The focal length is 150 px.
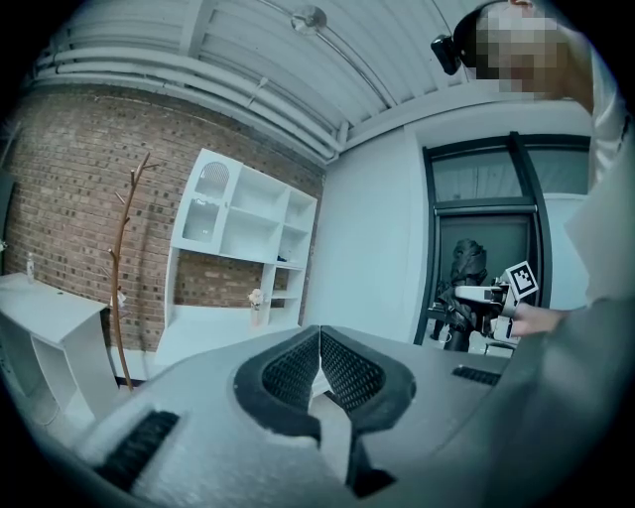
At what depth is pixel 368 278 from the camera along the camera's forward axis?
1.147 meters

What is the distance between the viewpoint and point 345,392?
0.228ft

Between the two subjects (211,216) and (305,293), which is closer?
(211,216)

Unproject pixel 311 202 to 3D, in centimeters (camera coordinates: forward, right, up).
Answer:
(135.3, -5.4, 47.4)

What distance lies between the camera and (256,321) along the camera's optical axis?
1.046 meters

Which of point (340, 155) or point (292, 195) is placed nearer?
point (292, 195)

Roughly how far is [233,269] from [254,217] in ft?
1.575

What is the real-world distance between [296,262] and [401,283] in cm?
83.9

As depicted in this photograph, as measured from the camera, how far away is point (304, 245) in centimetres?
130.9

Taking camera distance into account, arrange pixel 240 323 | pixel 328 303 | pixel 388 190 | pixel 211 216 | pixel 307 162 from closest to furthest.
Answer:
pixel 211 216 < pixel 240 323 < pixel 388 190 < pixel 328 303 < pixel 307 162

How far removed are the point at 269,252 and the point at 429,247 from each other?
1.269m

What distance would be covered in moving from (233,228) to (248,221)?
5.35 inches

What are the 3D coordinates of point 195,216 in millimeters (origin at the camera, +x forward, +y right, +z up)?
(739, -720, 220)

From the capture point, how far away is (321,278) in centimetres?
153.8

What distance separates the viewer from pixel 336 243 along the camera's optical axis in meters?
1.471

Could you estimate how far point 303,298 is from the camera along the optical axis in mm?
1655

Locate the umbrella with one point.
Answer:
[466,266]

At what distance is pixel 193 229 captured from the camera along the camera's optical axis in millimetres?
736
